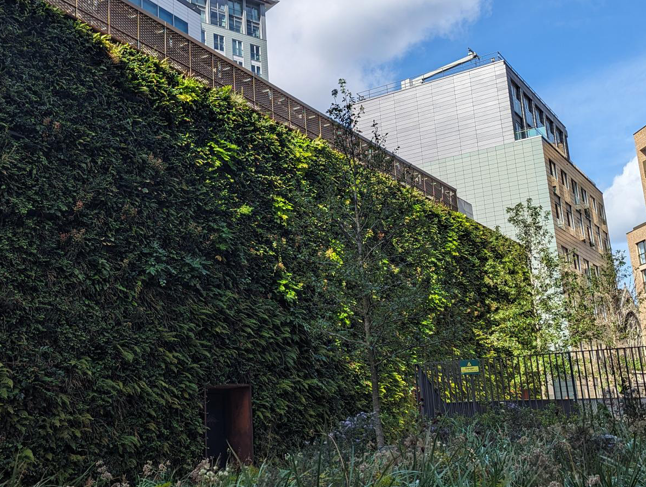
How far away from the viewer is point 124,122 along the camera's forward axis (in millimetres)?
10550

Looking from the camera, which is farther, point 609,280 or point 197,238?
point 609,280

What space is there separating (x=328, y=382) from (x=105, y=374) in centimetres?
547

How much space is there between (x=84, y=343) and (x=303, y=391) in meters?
5.04

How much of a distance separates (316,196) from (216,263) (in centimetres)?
262

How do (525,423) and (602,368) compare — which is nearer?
(525,423)

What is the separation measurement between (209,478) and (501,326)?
1788 centimetres

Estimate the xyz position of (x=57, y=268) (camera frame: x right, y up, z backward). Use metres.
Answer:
(-3.55, -0.34, -8.99)

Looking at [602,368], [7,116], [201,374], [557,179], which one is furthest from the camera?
[557,179]

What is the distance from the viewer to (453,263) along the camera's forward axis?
67.1 ft

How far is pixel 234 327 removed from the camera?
38.6 feet

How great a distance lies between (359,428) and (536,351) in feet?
33.7

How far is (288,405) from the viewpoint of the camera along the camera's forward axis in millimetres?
12592

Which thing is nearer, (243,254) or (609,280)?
(243,254)

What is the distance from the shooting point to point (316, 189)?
12860 millimetres

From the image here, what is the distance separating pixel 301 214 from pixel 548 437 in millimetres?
6828

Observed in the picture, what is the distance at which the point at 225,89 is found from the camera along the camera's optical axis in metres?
13.1

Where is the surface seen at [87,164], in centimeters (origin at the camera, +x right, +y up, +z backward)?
(-343, 116, -975)

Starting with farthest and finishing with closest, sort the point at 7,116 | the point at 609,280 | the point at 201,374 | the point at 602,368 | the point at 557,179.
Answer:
the point at 557,179, the point at 609,280, the point at 602,368, the point at 201,374, the point at 7,116

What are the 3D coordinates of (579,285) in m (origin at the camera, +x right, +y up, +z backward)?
(8.36, -1.36, -22.81)

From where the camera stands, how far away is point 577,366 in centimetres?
1783

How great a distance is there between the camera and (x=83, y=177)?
9657 mm

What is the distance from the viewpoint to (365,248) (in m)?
11.8
